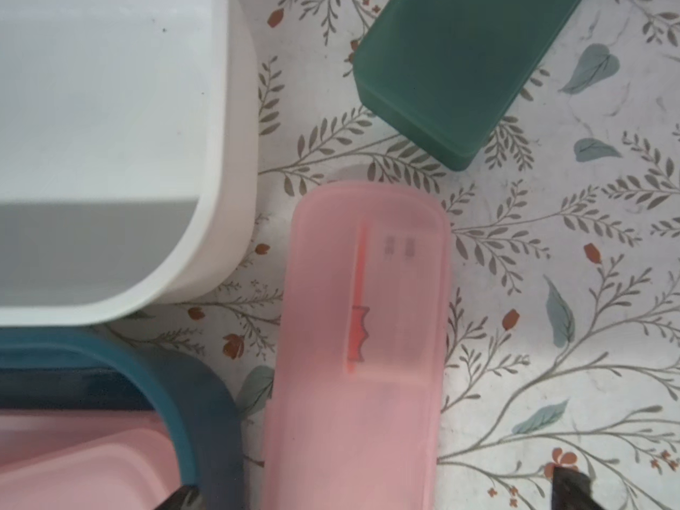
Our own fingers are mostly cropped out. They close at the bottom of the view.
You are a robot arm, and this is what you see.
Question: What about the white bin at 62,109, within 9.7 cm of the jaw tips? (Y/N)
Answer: N.

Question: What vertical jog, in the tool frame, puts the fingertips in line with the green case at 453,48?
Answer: Up: 11.1 cm.

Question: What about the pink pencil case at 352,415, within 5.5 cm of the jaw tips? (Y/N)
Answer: N.

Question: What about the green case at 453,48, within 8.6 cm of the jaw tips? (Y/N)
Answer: N.

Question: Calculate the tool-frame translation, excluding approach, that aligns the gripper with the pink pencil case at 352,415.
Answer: Left: 1.3 cm, down: 2.9 cm.

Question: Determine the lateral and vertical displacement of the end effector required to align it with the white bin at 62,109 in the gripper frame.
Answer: Left: 16.8 cm, up: 8.8 cm.

